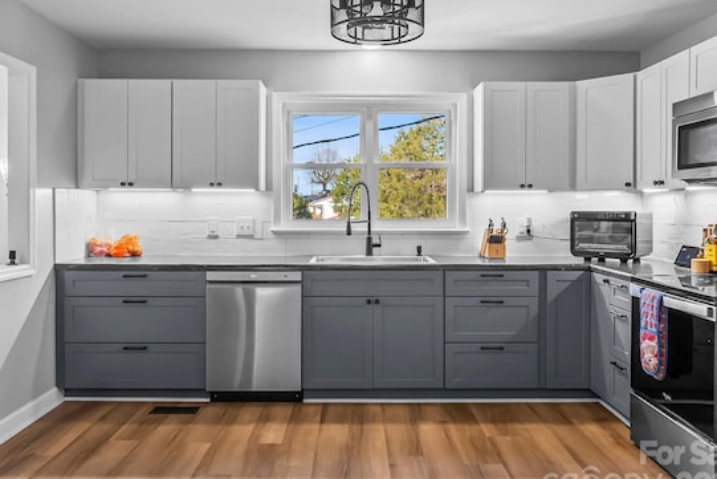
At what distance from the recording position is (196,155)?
427 centimetres

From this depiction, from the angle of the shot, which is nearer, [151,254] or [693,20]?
[693,20]

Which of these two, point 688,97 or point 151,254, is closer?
point 688,97

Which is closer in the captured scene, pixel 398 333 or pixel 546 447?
pixel 546 447

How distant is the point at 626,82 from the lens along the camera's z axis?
408cm

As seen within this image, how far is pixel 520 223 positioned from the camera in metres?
4.65

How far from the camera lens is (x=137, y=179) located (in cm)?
427

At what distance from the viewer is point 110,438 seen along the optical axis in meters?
3.32

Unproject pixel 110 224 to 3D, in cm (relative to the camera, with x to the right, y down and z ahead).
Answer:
(-180, -11, 460)

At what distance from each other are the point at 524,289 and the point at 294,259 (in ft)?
5.06

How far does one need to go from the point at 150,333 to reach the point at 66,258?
758 mm

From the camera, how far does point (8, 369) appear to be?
3.42m

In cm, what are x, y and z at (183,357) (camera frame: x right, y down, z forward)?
(-109, 74, 396)

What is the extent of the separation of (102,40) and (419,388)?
3166mm

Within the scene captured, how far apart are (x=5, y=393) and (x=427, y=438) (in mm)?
2255

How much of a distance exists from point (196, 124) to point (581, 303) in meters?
2.76

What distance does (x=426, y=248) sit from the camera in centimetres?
463

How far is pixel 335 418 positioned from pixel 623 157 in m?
2.46

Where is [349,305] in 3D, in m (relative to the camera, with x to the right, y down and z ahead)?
(-0.06, 0.41, 3.94)

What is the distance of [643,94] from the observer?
397 centimetres

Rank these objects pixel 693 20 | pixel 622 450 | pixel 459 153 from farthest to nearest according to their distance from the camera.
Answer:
pixel 459 153
pixel 693 20
pixel 622 450

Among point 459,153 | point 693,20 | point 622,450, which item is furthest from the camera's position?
point 459,153

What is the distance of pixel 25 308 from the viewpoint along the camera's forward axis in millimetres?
3584
